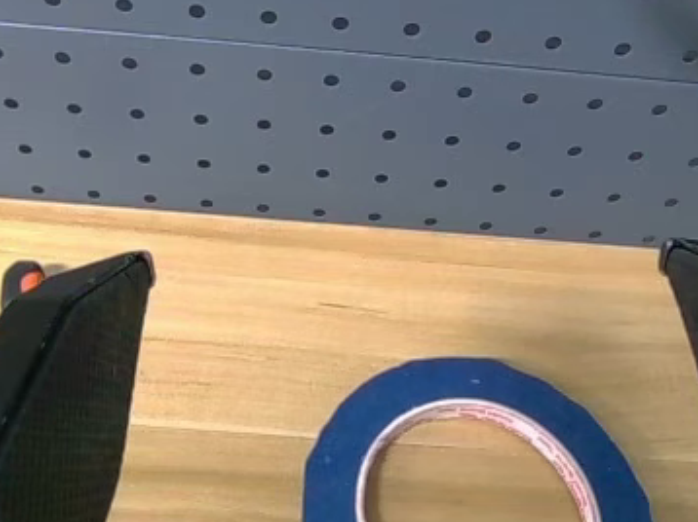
Relative to the camera, the point at (158, 139) sits at a depth of 29.8 cm.
Of the pair the point at (570, 448) and the point at (100, 519), the one farther out is the point at (570, 448).
From where the picture was taken, the point at (166, 493) is about 25.0 cm away.
The depth at the point at (439, 460) is 26.6 cm.
A straight line from the point at (158, 139) to the point at (570, 448) would be 18.9 cm long.
